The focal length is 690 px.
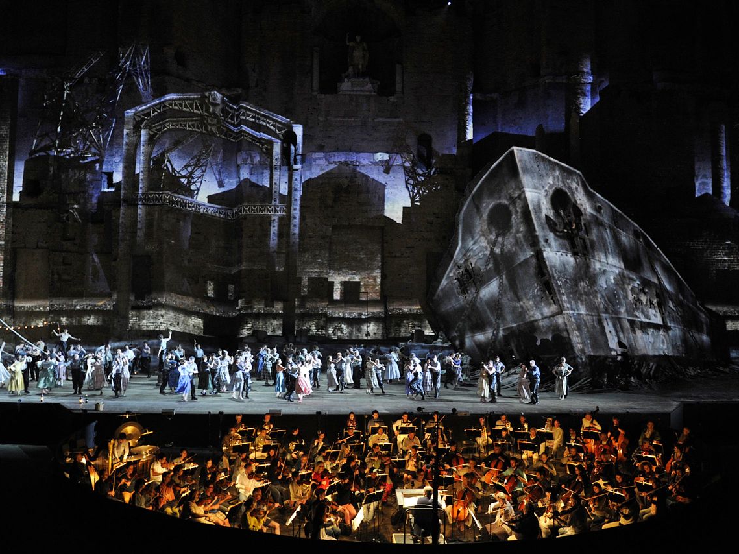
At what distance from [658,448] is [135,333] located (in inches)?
784

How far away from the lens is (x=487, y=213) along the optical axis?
750 inches

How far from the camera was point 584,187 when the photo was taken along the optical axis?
62.9 ft

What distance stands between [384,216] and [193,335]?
367 inches

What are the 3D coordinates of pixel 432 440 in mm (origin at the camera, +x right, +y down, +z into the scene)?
(940, 2436, 10336)

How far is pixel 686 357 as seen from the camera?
2170 cm

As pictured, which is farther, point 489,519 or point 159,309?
point 159,309

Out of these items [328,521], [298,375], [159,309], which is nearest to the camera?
[328,521]

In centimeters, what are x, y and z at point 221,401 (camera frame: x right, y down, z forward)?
(-324, 274, 1518)

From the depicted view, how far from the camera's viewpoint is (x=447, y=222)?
97.0 feet

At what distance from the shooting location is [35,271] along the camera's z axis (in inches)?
1060

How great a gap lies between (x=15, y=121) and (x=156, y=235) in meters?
8.35

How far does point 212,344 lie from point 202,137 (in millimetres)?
8625

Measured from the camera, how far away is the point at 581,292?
58.6 ft

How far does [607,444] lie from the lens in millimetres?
9733

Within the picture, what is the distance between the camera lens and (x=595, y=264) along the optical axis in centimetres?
1854

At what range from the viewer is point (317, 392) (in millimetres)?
18032

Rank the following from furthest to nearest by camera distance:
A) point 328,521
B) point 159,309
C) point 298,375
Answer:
point 159,309 → point 298,375 → point 328,521

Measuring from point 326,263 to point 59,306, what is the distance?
34.4 ft

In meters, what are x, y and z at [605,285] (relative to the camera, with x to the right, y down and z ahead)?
(6.36, 0.22, 18.64)

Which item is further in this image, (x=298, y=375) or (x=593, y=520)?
(x=298, y=375)

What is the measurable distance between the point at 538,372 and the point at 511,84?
19.3 metres

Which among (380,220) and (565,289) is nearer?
(565,289)
